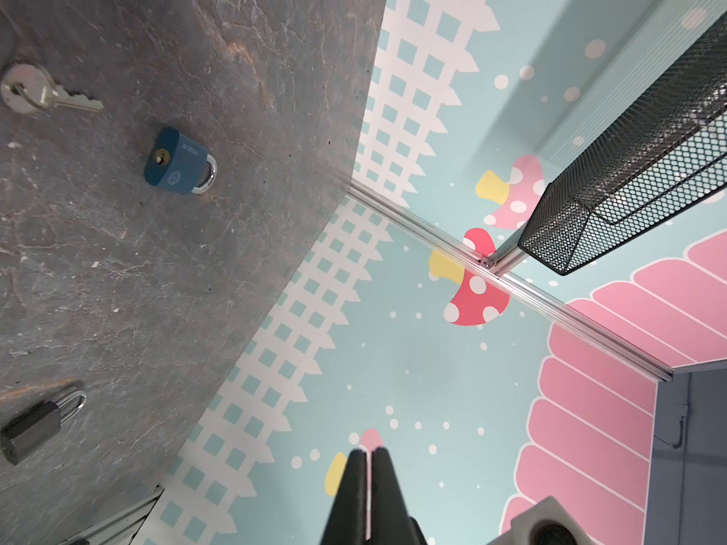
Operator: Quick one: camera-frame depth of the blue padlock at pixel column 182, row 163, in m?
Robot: I'd estimate 0.220 metres.
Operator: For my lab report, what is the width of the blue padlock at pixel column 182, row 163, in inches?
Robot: About 1.4 inches, judging by the image.
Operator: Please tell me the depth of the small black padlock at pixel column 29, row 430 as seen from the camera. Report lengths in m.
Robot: 0.217 metres or so.
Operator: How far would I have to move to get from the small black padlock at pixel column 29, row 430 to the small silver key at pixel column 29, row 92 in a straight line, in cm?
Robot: It comes to 20.2 centimetres.
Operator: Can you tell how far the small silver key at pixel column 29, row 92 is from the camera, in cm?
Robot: 13.8 centimetres.
